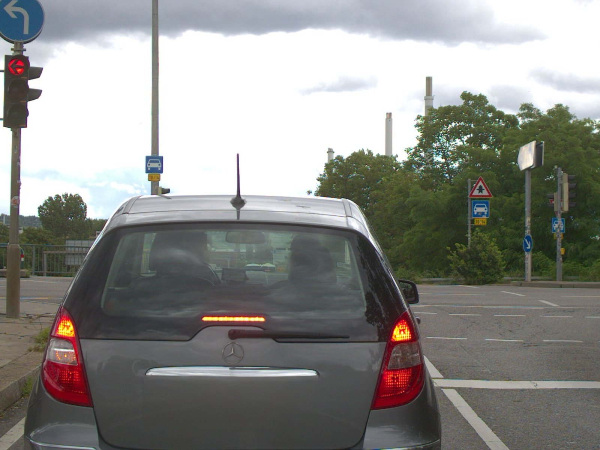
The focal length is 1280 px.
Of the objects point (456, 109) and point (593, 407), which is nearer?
point (593, 407)

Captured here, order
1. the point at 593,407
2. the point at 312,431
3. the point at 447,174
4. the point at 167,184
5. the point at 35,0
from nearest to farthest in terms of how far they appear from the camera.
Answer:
the point at 312,431
the point at 593,407
the point at 35,0
the point at 167,184
the point at 447,174

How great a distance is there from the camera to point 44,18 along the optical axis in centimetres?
1533

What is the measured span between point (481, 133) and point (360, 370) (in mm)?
68344

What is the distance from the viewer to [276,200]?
6.11 meters

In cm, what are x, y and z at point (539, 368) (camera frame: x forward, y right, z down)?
(1268, 237, 141)

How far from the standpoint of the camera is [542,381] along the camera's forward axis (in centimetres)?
1172

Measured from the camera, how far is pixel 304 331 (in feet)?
16.8

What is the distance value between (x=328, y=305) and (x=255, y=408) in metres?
0.67

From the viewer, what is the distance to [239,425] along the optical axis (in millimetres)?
5209

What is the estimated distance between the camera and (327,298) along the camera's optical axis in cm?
526

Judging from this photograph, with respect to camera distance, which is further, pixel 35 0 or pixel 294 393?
pixel 35 0

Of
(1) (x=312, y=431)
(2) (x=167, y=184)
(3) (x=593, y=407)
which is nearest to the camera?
(1) (x=312, y=431)

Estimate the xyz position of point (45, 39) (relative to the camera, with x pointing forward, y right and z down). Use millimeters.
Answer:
(15366, -3046, -2197)

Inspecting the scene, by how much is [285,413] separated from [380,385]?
0.39 m

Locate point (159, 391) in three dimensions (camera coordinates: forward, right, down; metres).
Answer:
(5.09, -0.56, 0.65)

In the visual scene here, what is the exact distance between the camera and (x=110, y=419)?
16.6ft

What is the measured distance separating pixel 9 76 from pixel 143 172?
85.1 ft

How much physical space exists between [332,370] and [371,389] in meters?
0.17

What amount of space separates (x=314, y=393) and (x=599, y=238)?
5058 centimetres

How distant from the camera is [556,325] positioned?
59.9 feet

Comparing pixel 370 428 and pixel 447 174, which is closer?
pixel 370 428

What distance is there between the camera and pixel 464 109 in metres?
74.0
